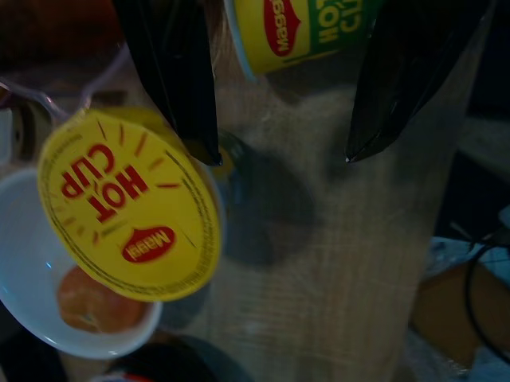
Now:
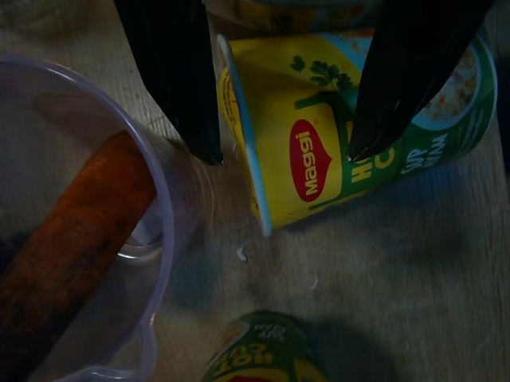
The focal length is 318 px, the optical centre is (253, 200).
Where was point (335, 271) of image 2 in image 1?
[287, 111]
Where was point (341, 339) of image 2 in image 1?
[276, 174]
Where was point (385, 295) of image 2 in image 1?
[325, 146]
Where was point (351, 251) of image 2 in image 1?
[307, 95]
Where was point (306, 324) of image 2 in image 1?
[250, 151]
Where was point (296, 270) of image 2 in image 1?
[254, 100]
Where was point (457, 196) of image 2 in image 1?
hidden
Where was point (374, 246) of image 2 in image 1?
[330, 97]
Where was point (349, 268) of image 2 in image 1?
[301, 112]
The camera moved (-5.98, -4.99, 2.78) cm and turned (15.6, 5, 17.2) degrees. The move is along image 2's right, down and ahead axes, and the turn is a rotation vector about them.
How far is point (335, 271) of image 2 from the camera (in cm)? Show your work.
Match in image 1: (287, 111)
Lens distortion: small
With the camera's turn undone = (287, 111) rotated by (-15.6, -5, -17.2) degrees = (245, 197)
Shift in x = 245 - 335 = -90 px
Pixels from centre = 245 - 253 = -8 px
Depth = (focal length · move right - pixels from centre · move ahead) / shift = (318 · (-5.98) - (-8) · 2.78) / (-90) = (-1901.64 - (-22.24)) / (-90) = -1879.4 / (-90) = 20.9 cm
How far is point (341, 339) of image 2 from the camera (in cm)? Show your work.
Match in image 1: (276, 174)
Lens distortion: small
With the camera's turn undone = (276, 174) rotated by (-15.6, -5, -17.2) degrees = (253, 259)
Shift in x = 253 - 341 = -88 px
Pixels from centre = 253 - 253 = 0 px
Depth = (focal length · move right - pixels from centre · move ahead) / shift = (318 · (-5.98) - 0 · 2.78) / (-88) = (-1901.64 - 0) / (-88) = -1901.64 / (-88) = 21.6 cm
